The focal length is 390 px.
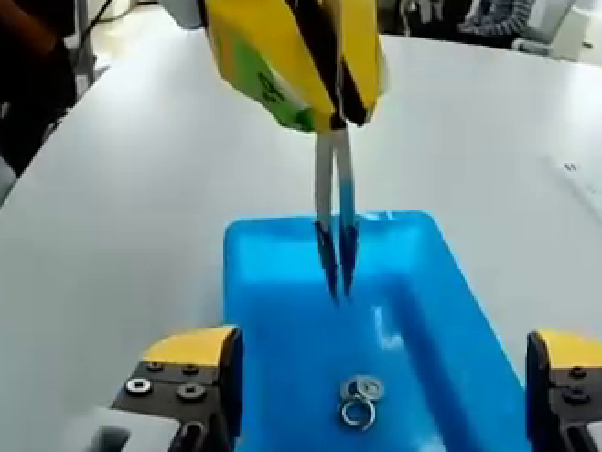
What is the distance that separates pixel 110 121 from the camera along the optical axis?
401 mm

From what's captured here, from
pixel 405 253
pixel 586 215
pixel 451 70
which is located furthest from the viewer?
pixel 451 70

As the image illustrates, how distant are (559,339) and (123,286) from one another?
247 mm

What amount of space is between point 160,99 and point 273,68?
1.355 feet

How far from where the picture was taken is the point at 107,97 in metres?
0.447

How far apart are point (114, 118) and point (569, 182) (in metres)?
0.524

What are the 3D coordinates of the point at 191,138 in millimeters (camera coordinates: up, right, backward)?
(85, -115, -380)

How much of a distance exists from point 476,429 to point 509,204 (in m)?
0.226

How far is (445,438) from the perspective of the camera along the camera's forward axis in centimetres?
17.1

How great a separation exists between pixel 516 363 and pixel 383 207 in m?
0.163

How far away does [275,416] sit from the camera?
18.6 centimetres

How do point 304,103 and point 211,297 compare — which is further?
point 211,297

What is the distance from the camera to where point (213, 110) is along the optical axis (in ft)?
1.399

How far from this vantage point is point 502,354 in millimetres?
151

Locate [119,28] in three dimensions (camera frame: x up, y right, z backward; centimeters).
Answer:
(175.9, -186.1, -310.0)

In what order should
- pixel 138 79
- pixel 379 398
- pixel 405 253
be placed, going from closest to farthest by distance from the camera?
pixel 379 398 → pixel 405 253 → pixel 138 79

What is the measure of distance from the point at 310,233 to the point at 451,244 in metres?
0.123

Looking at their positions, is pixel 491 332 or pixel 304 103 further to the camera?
pixel 491 332

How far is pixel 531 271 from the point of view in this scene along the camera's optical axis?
255 millimetres

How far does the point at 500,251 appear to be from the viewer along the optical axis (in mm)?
273

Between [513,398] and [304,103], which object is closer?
[304,103]

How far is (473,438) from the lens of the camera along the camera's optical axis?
0.163 m

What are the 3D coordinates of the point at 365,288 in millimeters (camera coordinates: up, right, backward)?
(-41, 40, -247)
